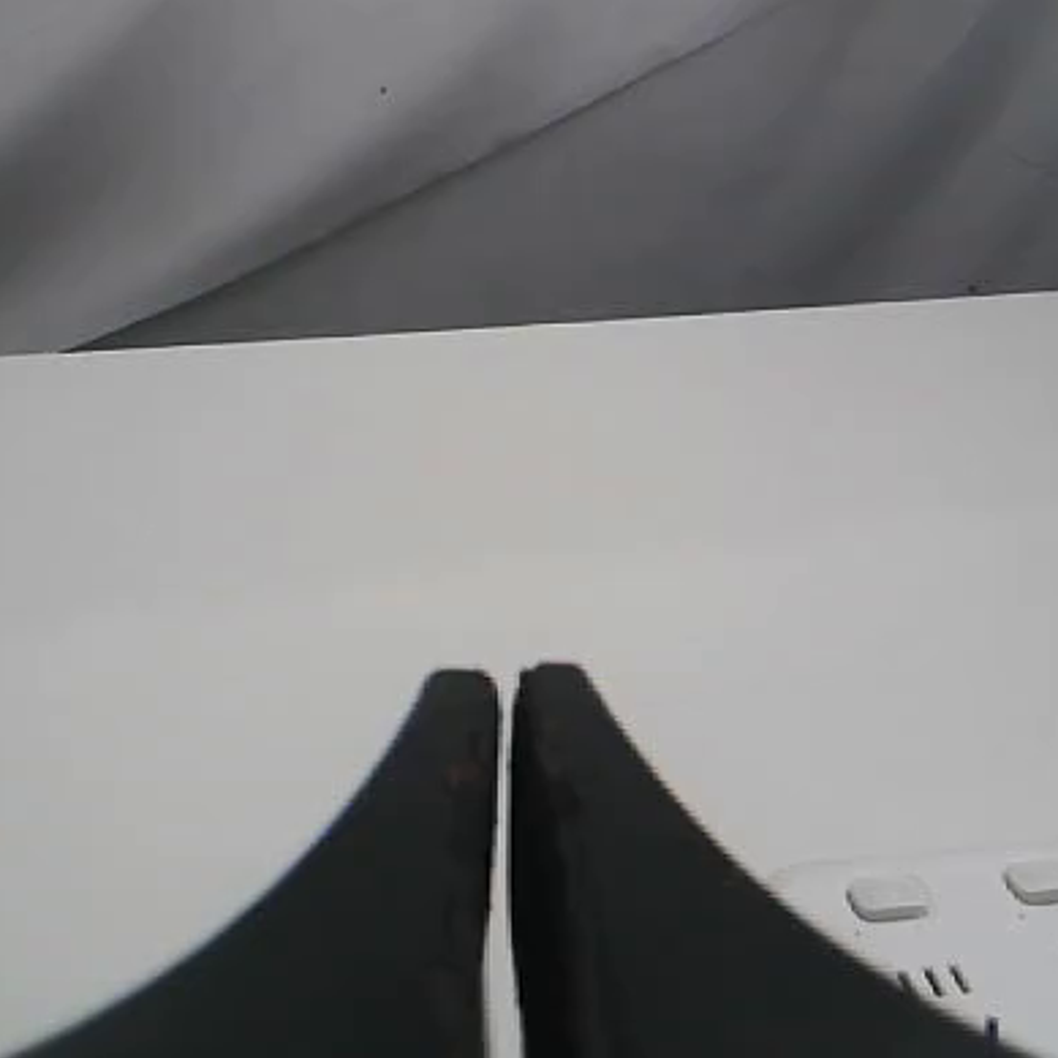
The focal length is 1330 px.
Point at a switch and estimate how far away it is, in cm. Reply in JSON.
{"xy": [877, 898], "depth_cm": 31.5}
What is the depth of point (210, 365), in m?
0.654
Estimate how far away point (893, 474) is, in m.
0.571
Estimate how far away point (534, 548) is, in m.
0.513
